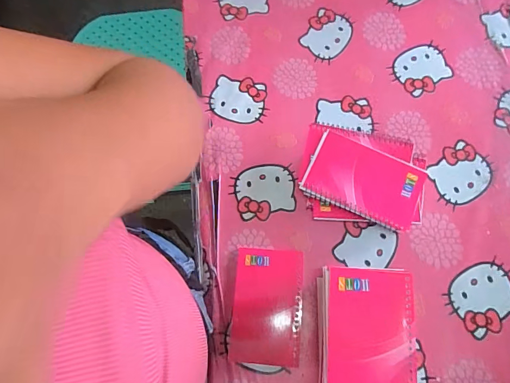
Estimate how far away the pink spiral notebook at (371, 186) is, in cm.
43.6
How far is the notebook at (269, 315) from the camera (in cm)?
42.7
